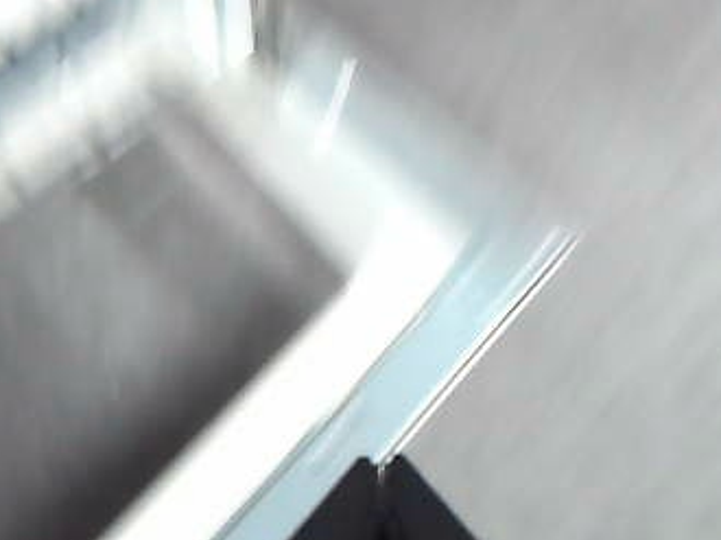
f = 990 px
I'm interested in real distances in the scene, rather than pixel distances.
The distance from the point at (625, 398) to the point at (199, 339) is 16.2 cm.
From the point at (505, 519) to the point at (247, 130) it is 16.3 cm.
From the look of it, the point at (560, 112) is 40.9 cm from the camera.
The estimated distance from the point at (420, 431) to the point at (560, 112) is 15.1 cm.
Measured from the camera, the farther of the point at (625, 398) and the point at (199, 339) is the point at (625, 398).
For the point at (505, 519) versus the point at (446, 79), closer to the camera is the point at (505, 519).
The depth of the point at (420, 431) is 34.3 cm.
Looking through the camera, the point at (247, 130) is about 35.5 cm away.
